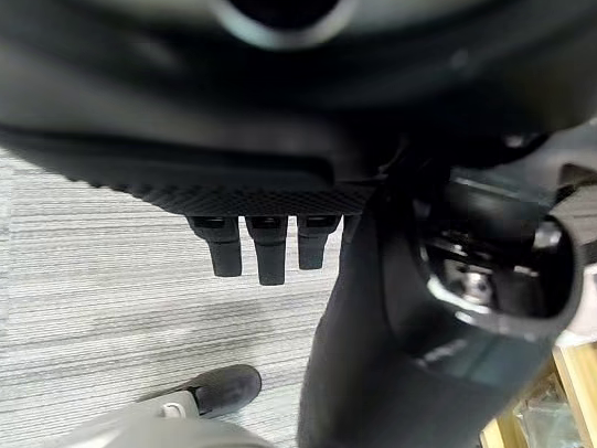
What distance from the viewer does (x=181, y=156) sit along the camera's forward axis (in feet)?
0.208

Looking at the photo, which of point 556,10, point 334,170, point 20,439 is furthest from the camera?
point 20,439

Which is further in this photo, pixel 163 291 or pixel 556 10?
pixel 163 291

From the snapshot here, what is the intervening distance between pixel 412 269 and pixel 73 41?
6.0cm

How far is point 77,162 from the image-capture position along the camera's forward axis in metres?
0.064

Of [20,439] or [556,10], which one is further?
[20,439]

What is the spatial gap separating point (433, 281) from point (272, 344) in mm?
557

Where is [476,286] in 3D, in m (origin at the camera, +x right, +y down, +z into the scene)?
(0.030, 0.011, 0.055)

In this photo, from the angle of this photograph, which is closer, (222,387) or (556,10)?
(556,10)

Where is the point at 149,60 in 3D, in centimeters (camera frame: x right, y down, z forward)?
(-2.1, -2.3, 5.0)

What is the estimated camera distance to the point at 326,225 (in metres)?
0.124

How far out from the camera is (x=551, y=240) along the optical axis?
60 millimetres

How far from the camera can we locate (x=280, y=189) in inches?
2.88

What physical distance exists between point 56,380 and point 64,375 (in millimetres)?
12

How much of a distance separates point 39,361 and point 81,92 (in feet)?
2.037

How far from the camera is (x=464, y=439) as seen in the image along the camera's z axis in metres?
0.065

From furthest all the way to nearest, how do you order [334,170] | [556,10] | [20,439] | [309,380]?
[20,439]
[309,380]
[334,170]
[556,10]

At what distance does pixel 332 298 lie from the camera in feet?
0.254

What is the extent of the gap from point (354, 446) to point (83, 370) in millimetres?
582

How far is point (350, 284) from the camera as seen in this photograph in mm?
68

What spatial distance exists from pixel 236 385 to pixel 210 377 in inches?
1.64

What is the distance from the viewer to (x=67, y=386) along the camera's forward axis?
50.2 centimetres

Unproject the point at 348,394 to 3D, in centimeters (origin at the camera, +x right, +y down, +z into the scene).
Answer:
(1.1, 3.8, 7.1)
